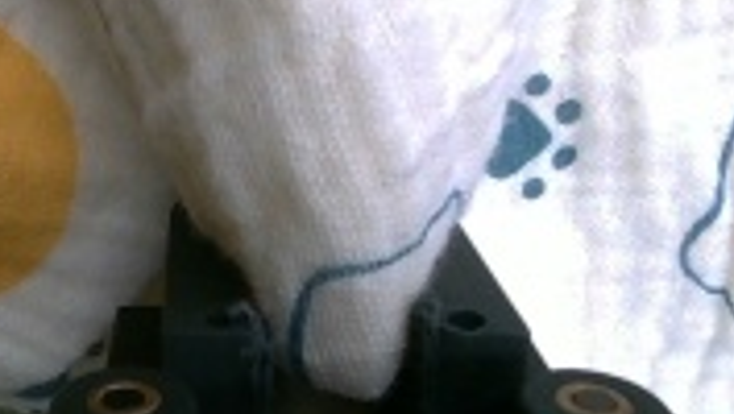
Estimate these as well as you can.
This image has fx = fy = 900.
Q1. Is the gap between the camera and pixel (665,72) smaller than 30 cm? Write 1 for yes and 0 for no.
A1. 1

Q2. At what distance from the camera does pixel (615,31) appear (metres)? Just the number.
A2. 0.124

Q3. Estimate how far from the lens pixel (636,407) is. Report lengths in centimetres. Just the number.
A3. 7.6

